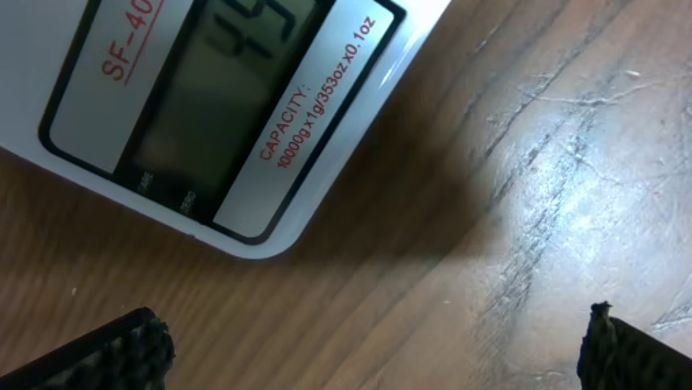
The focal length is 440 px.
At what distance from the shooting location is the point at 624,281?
0.13 metres

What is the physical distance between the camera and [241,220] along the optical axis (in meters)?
0.11

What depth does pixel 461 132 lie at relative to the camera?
0.12m

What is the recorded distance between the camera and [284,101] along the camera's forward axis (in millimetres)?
102

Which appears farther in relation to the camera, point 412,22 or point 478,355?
point 478,355

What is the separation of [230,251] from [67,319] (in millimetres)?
72

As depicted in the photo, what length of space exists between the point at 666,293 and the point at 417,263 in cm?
7.9

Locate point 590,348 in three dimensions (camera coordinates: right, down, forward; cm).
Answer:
(5.5, 3.5, 9.6)

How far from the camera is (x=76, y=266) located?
0.14 m

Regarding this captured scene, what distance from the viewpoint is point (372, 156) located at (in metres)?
0.12

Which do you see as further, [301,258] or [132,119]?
[301,258]

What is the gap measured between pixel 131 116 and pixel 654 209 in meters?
0.14

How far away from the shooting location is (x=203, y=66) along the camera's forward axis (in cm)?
9.9

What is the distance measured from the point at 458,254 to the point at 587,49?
6.6cm

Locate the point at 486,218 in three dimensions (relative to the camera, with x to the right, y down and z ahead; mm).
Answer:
(41, 7, 126)

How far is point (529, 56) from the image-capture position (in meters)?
0.11

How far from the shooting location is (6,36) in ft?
0.31

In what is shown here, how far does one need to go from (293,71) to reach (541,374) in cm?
12.4

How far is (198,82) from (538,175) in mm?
91

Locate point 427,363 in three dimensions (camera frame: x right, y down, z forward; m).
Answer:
(0.027, 0.055, 0.145)

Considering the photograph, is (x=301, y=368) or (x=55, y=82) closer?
(x=55, y=82)
